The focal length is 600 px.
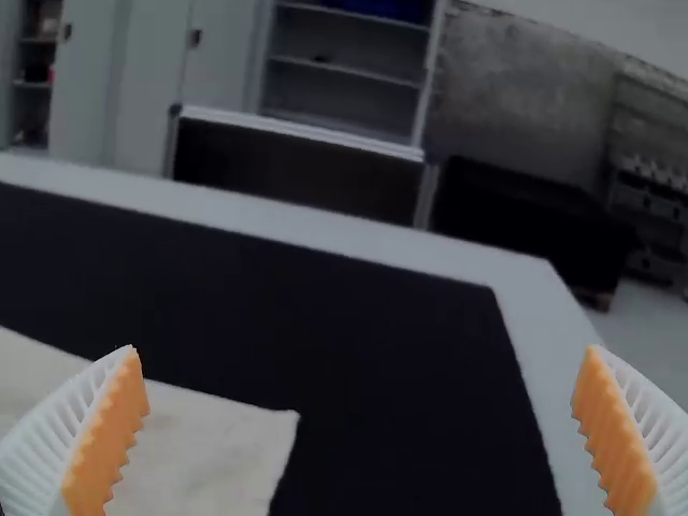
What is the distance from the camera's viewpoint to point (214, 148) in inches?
65.80

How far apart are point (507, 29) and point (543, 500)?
3790 millimetres

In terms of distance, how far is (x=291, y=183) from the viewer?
1681 millimetres

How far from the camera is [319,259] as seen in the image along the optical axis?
86.3 cm

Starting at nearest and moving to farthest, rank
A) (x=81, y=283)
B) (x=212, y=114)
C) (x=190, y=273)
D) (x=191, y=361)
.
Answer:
(x=191, y=361) → (x=81, y=283) → (x=190, y=273) → (x=212, y=114)

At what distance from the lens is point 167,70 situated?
135.21 inches

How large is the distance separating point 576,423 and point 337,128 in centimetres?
326.0

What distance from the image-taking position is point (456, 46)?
3.732 meters

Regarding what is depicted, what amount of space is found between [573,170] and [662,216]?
2.460 feet

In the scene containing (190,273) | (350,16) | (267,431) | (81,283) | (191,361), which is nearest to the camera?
(267,431)

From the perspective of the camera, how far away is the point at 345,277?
2.686ft

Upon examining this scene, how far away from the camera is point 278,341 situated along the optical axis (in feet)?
2.012

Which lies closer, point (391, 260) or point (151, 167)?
point (391, 260)

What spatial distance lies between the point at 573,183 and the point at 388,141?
1.391m

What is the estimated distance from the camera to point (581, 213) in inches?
117.85

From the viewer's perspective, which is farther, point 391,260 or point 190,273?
point 391,260

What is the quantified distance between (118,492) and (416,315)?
47.4 cm

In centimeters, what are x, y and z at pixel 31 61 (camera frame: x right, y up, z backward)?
(-248.5, 160.8, -367.7)

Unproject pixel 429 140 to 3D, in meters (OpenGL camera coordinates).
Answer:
(0.531, 0.884, -3.987)

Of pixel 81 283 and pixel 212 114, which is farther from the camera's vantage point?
pixel 212 114

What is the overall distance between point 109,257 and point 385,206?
1.055m

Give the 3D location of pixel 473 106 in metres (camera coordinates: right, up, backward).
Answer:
(0.829, 1.106, -3.863)

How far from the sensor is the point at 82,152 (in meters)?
3.490
